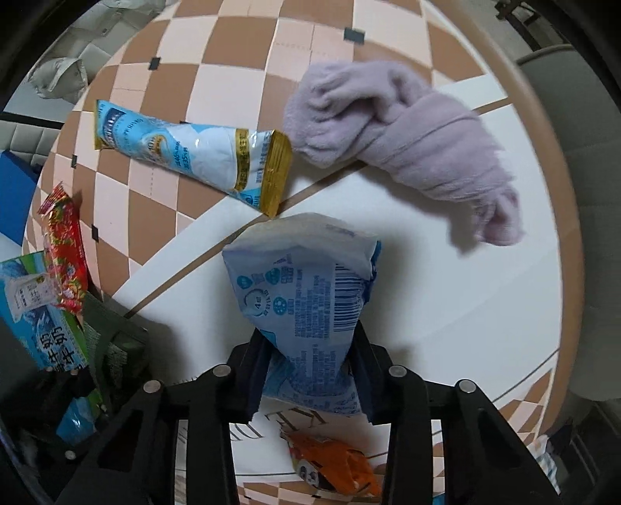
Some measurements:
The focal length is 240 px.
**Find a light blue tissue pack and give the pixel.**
[306, 295]

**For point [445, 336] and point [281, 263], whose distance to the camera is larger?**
point [445, 336]

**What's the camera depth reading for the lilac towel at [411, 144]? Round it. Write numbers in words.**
three inches

